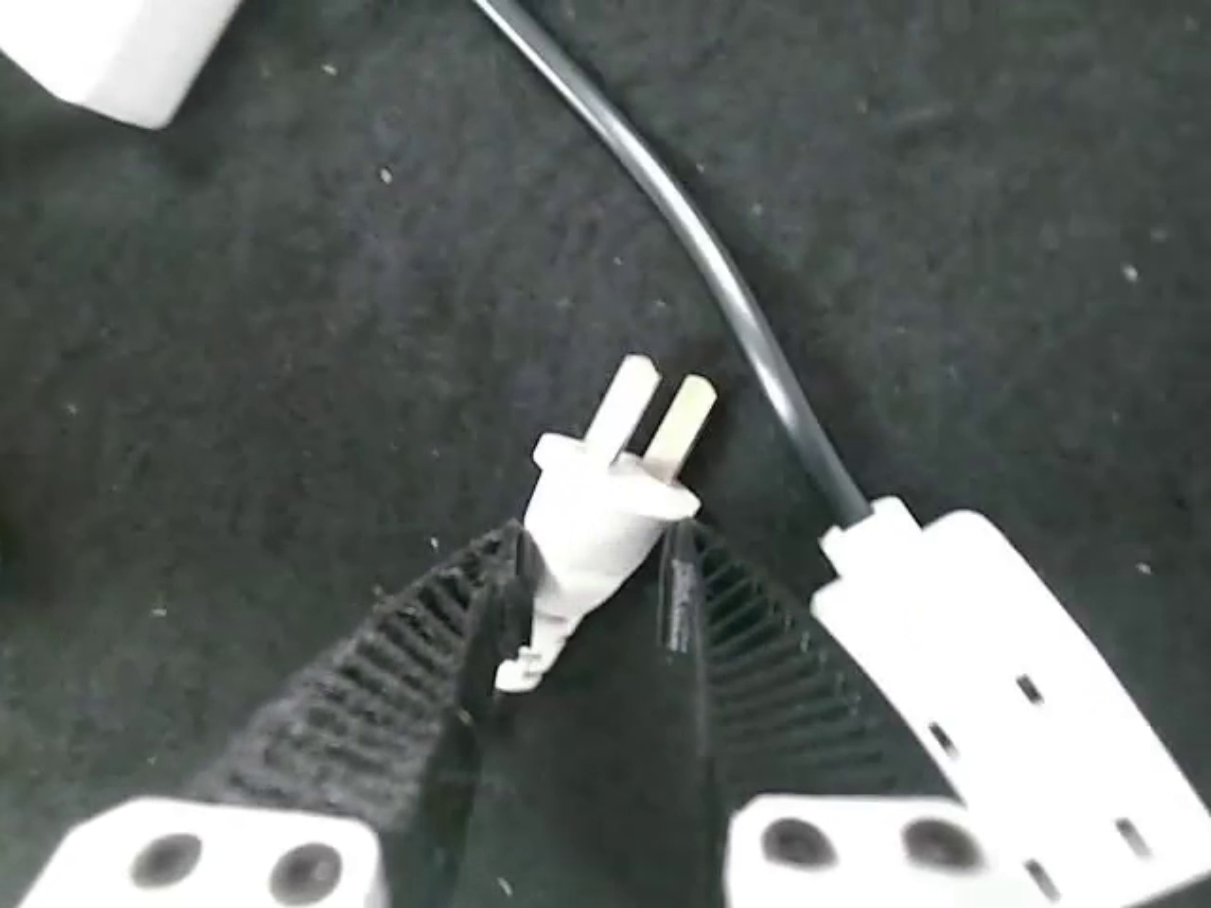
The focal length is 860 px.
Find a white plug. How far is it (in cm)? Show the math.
Position in the image: (602, 502)
Edges: (541, 477), (637, 566)
Apparent size = √((637 − 541)² + (566 − 477)²) = 131 px
Real size ≈ 1.9 cm
Distance from the camera = focal length × real size ÷ apparent size = 860 × 1.9 ÷ 131 = 12.5 cm
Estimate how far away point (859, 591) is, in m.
0.117
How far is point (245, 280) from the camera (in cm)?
13.6
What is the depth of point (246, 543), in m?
0.145
